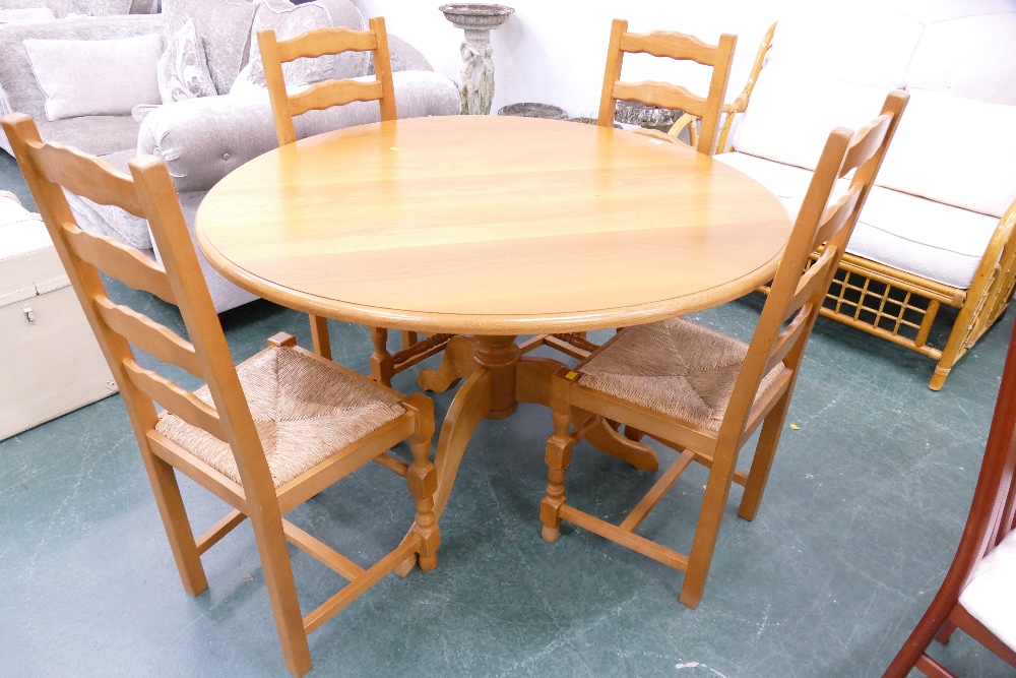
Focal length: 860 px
Question: Depth reading at the ladder back chair near (714,372)? Answer in centimetres. Round it. Say it as you would aloud.
Answer: one hundred seventy-nine centimetres

Question: which is nearer, the sofa back cushion near (96,74) or the wooden dining table near (494,246)
Answer: the wooden dining table

Question: Need to know the nearer one: the white sofa seat cushion near (892,224) or the patterned throw cushion near (184,68).
Answer: the white sofa seat cushion

Question: Would you say the spot at pixel (376,480) sits under 300 centimetres away from the camera? (yes/no)
Answer: yes

Question: Find the distance between the spot at pixel (201,47) and the camera. Answer in centimetres. Round it. Say it as you would aloud.
Answer: three hundred nineteen centimetres

Question: How far away does the spot at pixel (671,420) sit from the point where this was shot? Answer in centimetres. Round it. Say it as you would aloud.
Answer: one hundred sixty-six centimetres

